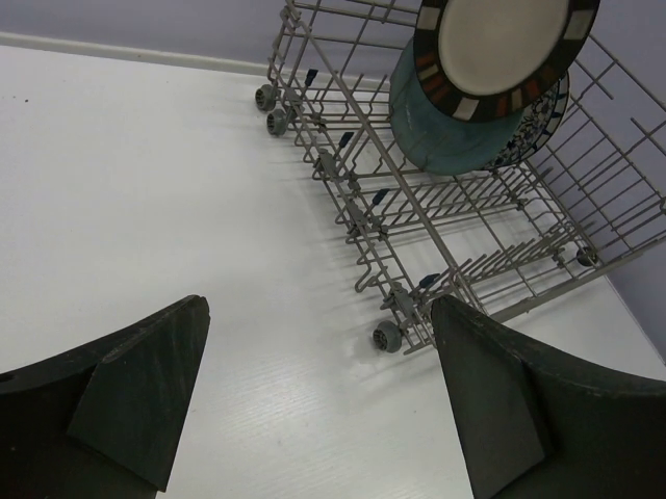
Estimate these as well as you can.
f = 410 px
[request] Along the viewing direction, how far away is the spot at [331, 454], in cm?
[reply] around 38.2 cm
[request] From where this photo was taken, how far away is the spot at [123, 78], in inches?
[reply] around 20.1 in
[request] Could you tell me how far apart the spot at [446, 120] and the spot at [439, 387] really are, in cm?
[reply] around 32.8 cm
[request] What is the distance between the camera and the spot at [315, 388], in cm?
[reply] around 40.8 cm
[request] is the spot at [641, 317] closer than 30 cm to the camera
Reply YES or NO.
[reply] NO
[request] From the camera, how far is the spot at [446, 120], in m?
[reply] around 0.515 m
